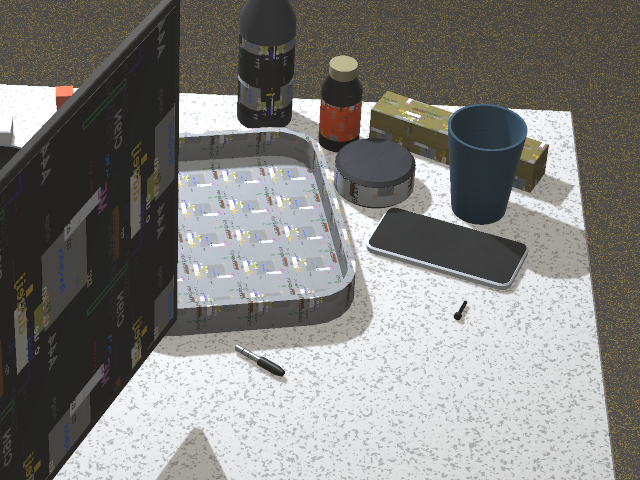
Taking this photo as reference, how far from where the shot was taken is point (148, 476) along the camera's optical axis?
80.65 inches

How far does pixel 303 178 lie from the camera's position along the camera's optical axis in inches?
94.48

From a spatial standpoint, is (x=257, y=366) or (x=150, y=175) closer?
(x=150, y=175)

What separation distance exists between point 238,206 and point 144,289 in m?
0.369

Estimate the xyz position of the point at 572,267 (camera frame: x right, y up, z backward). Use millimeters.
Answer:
(258, -28, -2310)

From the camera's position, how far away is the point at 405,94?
3.980m

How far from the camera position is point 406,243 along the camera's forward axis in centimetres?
231.4

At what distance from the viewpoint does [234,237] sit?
231.7 cm

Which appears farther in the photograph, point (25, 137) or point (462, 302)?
point (25, 137)

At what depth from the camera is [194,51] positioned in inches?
159.58

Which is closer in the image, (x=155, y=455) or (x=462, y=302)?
(x=155, y=455)

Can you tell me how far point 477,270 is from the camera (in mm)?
2286

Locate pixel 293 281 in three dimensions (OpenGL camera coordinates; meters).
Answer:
(-0.027, -0.042, -2.267)

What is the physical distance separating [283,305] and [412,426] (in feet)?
0.604

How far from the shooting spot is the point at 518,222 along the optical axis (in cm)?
236.3

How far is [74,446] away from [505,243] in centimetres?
56.9

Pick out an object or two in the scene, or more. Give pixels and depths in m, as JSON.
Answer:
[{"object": "cup", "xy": [483, 160], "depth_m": 2.292}, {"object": "tray", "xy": [258, 233], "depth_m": 2.324}]

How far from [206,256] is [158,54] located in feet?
1.477
